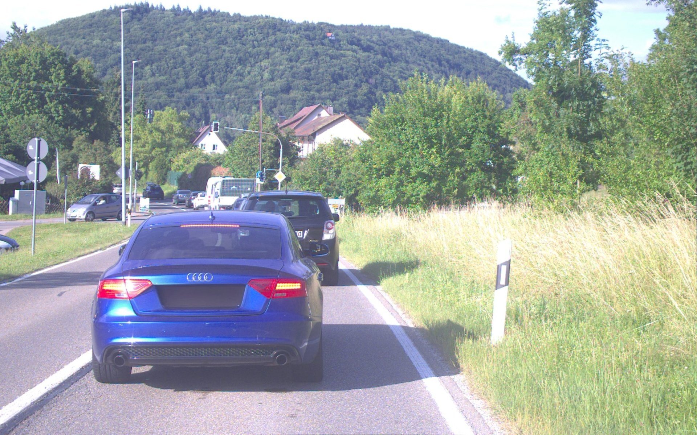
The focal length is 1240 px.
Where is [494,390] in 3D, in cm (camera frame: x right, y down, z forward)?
(113, 135, 953)

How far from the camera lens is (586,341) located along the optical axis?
10582 millimetres

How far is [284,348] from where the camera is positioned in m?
8.94

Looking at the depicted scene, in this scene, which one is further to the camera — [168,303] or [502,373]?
[502,373]

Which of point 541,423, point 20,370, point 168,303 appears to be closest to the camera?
point 541,423

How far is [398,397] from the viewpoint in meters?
9.37

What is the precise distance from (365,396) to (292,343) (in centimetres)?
93

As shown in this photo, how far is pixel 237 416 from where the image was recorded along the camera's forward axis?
8.64 meters

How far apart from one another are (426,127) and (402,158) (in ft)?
6.30

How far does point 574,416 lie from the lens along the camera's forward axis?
307 inches

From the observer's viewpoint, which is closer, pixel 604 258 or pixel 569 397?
pixel 569 397

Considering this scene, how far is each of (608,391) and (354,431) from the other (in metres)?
1.68

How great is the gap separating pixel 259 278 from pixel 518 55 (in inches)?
1587

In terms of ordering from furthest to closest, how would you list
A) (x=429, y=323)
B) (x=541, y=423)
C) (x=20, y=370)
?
(x=429, y=323)
(x=20, y=370)
(x=541, y=423)

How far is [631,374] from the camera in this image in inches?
344

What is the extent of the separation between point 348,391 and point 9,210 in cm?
7036

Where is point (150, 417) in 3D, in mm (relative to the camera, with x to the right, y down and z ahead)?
(-1352, 1401, 8599)

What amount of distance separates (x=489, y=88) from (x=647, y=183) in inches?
1785

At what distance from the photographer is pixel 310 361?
9.08 meters

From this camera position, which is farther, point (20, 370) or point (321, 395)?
point (20, 370)

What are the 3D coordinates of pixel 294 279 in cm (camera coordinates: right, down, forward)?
(-38, 48, 910)

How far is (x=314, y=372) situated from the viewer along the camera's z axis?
965 cm

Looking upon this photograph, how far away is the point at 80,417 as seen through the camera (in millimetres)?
8585
